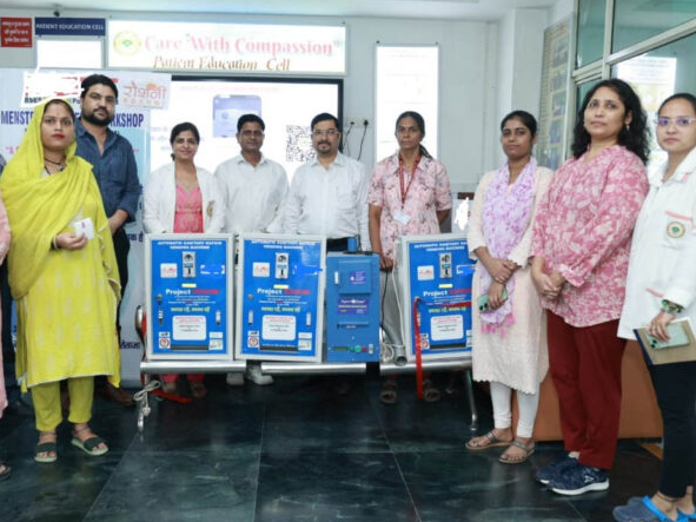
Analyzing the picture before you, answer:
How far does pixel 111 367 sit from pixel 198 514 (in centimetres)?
90

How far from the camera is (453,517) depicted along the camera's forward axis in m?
2.41

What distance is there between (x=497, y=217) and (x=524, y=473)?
1.10m

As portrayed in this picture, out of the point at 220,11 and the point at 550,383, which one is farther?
the point at 220,11

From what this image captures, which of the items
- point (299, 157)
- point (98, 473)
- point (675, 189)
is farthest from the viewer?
point (299, 157)

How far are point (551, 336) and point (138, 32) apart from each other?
5.01m

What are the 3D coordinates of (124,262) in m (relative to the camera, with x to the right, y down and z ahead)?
(-1.27, 0.01, 3.70)

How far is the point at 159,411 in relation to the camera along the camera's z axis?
3.54 m

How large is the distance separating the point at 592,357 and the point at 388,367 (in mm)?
1119

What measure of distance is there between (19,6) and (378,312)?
15.7ft

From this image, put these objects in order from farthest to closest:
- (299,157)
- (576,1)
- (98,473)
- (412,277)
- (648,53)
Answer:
(299,157) > (576,1) > (648,53) > (412,277) > (98,473)

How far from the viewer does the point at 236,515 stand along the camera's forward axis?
7.79ft

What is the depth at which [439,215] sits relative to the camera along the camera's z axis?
3851 mm

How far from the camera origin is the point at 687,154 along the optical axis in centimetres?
227

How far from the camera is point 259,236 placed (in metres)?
3.30

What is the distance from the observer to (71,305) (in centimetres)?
282

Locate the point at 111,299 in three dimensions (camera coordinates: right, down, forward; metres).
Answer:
(-1.09, 0.18, 3.01)

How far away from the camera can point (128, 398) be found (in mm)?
3666

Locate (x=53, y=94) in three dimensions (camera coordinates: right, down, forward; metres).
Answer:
(-1.73, -0.98, 3.85)

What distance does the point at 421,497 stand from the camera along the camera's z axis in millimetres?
2566

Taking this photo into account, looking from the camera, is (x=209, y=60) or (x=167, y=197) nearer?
(x=167, y=197)

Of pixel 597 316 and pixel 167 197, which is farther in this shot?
pixel 167 197

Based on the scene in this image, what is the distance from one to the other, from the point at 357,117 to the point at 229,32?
1430 mm
